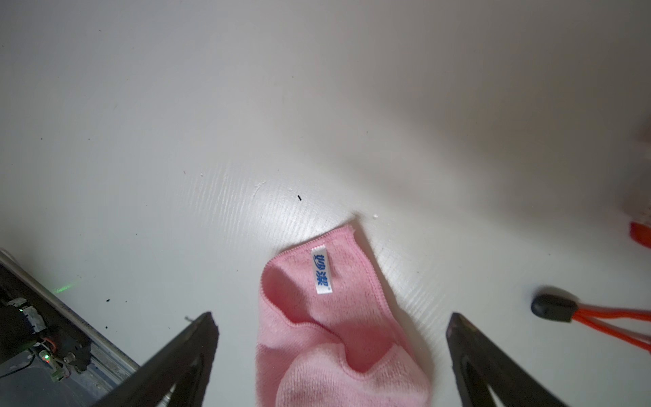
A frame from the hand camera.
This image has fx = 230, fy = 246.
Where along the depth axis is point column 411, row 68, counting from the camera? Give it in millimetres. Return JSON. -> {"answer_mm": 121}
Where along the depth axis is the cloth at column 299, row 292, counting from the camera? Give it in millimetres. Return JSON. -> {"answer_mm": 173}
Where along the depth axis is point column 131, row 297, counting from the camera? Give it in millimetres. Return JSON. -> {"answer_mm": 247}
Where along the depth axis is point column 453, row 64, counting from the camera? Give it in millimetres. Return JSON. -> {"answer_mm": 116}
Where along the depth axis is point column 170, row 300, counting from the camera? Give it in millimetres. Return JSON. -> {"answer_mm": 227}
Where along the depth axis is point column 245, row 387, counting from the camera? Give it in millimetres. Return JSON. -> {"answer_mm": 229}
